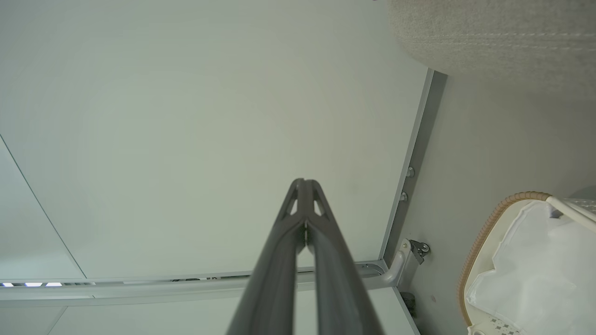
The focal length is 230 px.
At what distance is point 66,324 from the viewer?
0.651m

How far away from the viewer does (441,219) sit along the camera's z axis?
684mm

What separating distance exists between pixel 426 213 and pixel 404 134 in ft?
0.920

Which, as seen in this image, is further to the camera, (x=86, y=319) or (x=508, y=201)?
(x=86, y=319)

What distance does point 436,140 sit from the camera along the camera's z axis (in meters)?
0.700

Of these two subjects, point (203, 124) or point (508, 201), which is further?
point (203, 124)

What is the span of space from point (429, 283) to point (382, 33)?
0.770 meters

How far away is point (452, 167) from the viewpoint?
634mm

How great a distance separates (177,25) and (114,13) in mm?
138

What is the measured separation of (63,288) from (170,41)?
88.9 centimetres

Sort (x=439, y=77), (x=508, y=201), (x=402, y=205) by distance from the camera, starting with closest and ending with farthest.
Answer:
(x=508, y=201)
(x=439, y=77)
(x=402, y=205)

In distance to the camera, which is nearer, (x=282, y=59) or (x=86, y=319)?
(x=282, y=59)

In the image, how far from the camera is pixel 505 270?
0.384 meters

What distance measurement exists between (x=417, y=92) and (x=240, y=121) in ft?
1.656

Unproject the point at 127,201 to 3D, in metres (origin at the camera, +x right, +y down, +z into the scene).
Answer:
(-0.530, 0.108, 0.701)

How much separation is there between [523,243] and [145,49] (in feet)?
2.801

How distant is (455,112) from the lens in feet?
2.030

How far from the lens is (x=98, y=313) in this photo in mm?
693

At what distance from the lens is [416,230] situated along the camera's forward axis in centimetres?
81.4

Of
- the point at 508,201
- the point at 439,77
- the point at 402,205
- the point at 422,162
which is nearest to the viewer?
the point at 508,201

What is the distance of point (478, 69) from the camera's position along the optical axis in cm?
21.5

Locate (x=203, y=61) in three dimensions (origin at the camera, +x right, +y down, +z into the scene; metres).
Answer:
(-0.231, -0.261, 0.557)

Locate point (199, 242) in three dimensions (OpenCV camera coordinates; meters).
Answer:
(-0.350, 0.267, 0.808)
